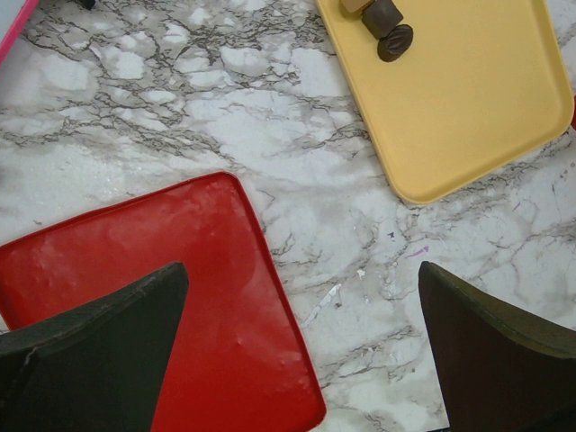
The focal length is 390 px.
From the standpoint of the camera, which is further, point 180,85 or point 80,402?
point 180,85

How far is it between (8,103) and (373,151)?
0.291 m

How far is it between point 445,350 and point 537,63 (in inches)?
15.25

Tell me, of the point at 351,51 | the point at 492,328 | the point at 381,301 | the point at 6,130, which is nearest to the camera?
the point at 492,328

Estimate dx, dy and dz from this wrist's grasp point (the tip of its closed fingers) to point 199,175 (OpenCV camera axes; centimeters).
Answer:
(-7.8, -5.5, 18.3)

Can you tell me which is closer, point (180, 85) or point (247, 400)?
point (180, 85)

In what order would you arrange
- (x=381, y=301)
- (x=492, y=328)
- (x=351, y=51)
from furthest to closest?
(x=381, y=301) → (x=351, y=51) → (x=492, y=328)

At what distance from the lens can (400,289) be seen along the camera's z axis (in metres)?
0.373

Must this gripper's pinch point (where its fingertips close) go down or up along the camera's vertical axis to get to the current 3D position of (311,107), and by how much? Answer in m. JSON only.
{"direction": "up", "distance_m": 0.116}

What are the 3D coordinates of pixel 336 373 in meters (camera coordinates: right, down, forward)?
(0.046, 0.150, 0.368)

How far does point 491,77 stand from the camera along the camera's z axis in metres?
0.368

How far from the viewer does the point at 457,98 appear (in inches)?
14.32

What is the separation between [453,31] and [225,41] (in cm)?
21.2

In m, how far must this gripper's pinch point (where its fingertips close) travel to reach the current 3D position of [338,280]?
0.219

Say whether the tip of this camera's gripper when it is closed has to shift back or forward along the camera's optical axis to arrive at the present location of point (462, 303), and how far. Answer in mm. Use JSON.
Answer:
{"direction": "back", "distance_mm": 48}

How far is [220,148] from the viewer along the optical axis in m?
0.333

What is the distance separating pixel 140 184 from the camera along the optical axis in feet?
1.065

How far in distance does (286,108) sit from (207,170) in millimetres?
86

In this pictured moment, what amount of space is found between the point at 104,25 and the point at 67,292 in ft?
0.689

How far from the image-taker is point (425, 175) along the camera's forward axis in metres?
0.364

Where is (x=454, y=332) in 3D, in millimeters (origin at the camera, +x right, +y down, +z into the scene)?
(47, 33, 106)

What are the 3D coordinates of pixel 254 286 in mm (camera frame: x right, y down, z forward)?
(-29, 62, 345)

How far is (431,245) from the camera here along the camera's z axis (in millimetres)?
375

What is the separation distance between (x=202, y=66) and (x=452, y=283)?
0.282 metres

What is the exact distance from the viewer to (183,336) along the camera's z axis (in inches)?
13.33

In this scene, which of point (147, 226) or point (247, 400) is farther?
point (247, 400)

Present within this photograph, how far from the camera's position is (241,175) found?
33.8 cm
